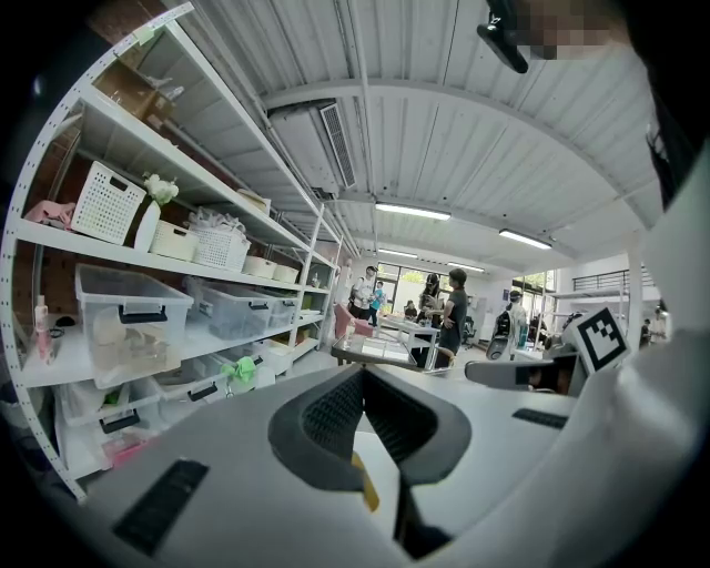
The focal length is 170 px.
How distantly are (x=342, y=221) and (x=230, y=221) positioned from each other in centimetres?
277.2

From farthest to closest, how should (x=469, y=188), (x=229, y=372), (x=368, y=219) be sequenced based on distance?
(x=368, y=219) → (x=469, y=188) → (x=229, y=372)

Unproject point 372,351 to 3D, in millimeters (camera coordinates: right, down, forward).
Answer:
(109, 523, 1234)

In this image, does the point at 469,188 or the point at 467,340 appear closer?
the point at 469,188

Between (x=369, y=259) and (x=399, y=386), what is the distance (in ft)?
17.00

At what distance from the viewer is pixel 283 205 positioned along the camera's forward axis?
170.8 centimetres

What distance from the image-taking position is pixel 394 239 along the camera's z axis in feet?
14.73

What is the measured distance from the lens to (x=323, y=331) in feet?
9.14

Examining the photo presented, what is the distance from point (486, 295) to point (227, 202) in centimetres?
695.2

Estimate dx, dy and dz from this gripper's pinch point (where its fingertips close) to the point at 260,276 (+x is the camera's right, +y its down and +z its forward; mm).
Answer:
(-746, -101, 1053)

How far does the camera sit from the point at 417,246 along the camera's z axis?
439.4 centimetres

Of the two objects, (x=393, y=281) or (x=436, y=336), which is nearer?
(x=436, y=336)

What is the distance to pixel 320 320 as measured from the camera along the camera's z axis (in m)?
2.65

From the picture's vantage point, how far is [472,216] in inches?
99.62

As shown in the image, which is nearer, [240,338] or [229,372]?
[229,372]

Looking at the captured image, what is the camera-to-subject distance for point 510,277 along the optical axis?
16.409 ft

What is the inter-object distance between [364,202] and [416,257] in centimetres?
267.5

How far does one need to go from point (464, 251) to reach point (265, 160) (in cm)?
491.3

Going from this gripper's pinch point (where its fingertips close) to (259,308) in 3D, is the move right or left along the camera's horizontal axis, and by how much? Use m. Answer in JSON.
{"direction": "left", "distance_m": 0.648}

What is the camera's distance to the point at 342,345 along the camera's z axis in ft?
4.03

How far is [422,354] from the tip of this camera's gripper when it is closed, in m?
2.65

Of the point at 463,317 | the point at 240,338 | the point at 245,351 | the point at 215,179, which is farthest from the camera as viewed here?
the point at 463,317

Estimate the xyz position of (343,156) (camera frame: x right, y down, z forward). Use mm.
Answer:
(-178, -1533, 1754)

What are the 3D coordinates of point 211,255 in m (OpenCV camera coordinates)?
(-0.801, -0.150, 0.741)

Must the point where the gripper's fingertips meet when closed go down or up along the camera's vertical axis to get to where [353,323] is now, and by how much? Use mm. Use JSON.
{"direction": "down", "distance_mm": 250}

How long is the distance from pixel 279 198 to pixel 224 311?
4.179 feet

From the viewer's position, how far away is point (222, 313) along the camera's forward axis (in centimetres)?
82.2
